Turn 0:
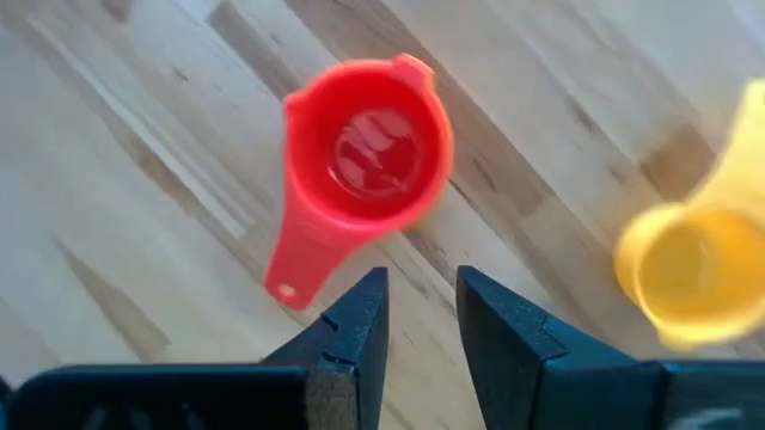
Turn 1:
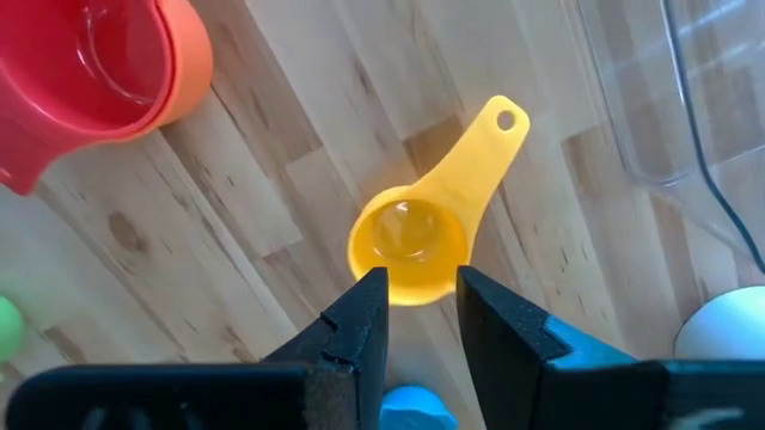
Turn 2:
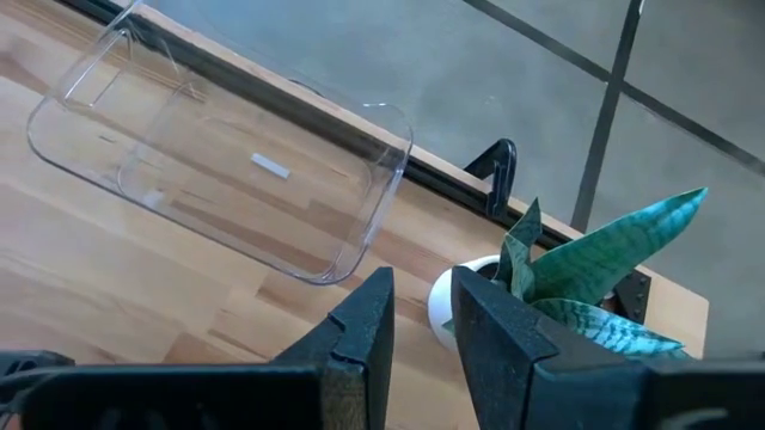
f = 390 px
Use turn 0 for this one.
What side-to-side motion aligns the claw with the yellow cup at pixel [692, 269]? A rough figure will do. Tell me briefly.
173 mm to the right or so.
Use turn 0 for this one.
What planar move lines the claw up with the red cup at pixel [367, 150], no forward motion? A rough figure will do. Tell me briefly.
24 mm to the left and 10 mm up, roughly.
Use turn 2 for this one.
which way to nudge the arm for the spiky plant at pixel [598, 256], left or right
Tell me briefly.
Hmm, right.
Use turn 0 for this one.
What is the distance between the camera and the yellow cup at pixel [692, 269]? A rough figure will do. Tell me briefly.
233 mm.
